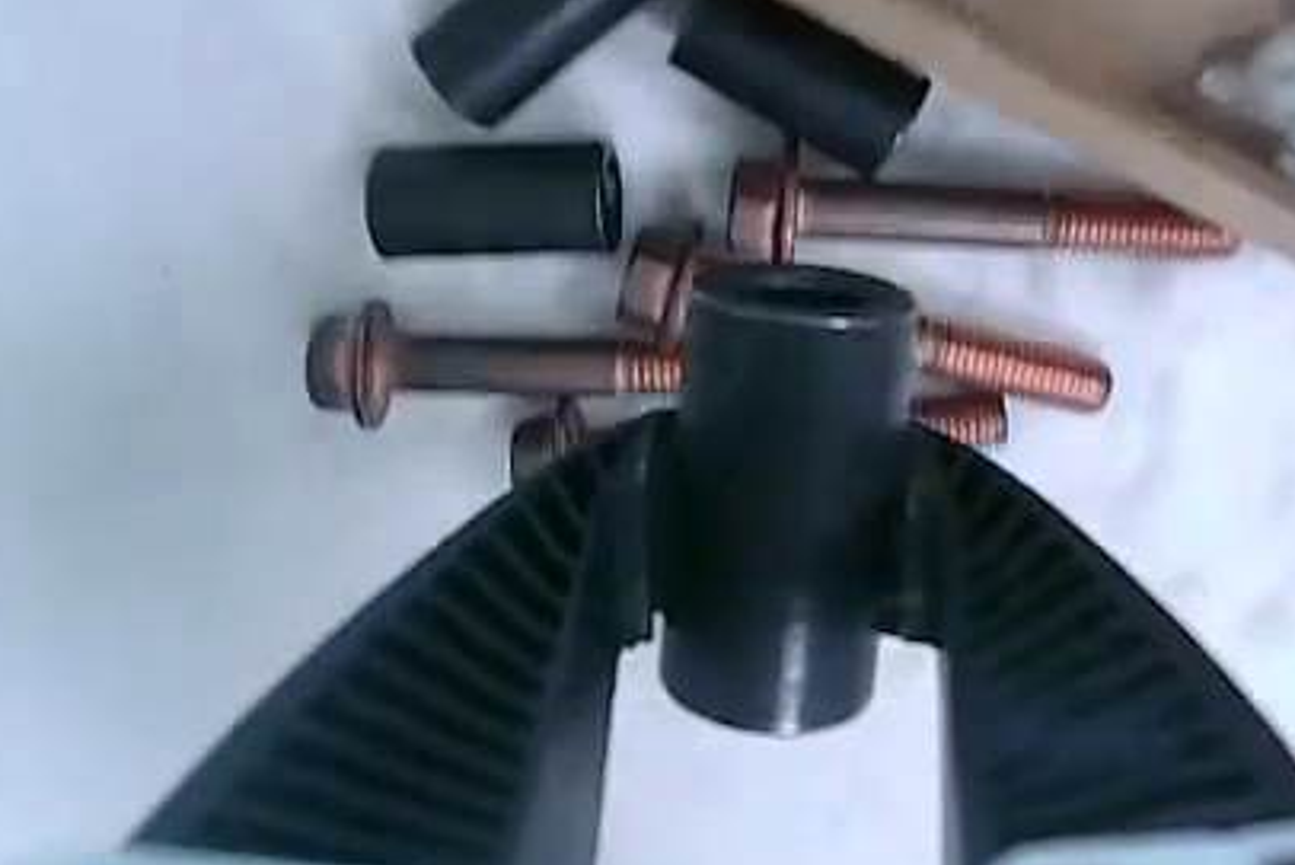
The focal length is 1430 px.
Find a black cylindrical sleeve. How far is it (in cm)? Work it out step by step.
Location: (786, 563)
Endpoints: (682, 484), (893, 514)
Size in the image = √((893 − 682)² + (514 − 484)²) = 213 px
Physical size ≈ 1.9 cm
Distance from the camera = focal length × physical size ÷ size in the image = 1430 × 1.9 ÷ 213 = 12.8 cm
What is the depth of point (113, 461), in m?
0.232
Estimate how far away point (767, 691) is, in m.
0.125
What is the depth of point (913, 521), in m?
0.123
